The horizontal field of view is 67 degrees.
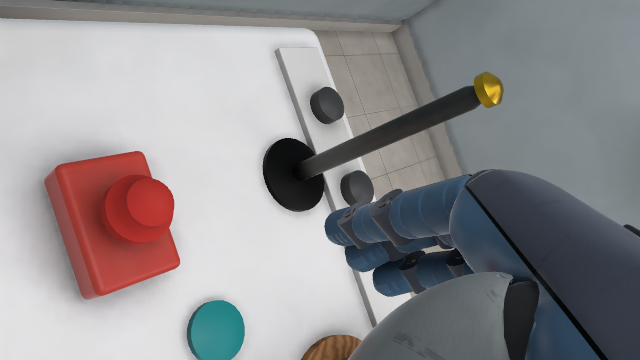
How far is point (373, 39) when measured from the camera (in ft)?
8.30

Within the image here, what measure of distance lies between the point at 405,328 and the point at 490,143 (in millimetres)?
2521

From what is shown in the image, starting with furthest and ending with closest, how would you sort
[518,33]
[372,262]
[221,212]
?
[518,33]
[221,212]
[372,262]

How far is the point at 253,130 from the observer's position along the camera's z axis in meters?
0.68

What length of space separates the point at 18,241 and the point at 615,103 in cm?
224.1

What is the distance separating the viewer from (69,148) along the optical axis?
1.666 feet

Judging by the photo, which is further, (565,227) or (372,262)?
(372,262)

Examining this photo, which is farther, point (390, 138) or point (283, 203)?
point (283, 203)

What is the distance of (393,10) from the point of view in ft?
7.90

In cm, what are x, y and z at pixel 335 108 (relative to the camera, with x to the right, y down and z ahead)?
(2.4, -11.0, 75.4)

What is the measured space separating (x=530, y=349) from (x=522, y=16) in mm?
2460

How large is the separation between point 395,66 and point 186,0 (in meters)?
1.31

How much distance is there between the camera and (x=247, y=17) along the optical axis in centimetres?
183.6

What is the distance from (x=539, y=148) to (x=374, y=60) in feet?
2.96

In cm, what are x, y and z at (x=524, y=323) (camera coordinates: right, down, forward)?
(3.1, 2.1, 7.3)

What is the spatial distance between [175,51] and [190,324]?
34.1 centimetres

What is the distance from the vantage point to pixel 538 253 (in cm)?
8.0

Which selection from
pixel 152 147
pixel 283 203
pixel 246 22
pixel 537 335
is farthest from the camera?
pixel 246 22

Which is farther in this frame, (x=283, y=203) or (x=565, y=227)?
(x=283, y=203)

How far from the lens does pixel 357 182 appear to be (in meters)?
0.74

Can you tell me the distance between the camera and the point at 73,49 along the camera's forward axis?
0.54m

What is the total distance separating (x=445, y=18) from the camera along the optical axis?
97.32 inches

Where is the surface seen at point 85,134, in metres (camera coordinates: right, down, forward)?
(-0.251, -0.049, 0.523)
